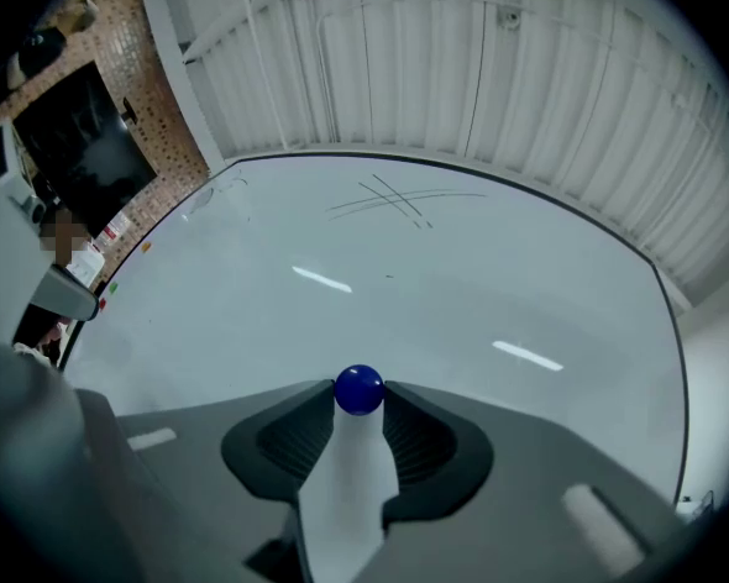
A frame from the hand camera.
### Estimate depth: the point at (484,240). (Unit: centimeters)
18.5 cm

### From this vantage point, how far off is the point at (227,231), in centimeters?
24.1 cm

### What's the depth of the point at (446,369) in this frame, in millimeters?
120 mm

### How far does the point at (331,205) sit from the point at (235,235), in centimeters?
14.8 cm

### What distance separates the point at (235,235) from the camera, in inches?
9.1 in

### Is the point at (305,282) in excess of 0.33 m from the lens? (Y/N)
N

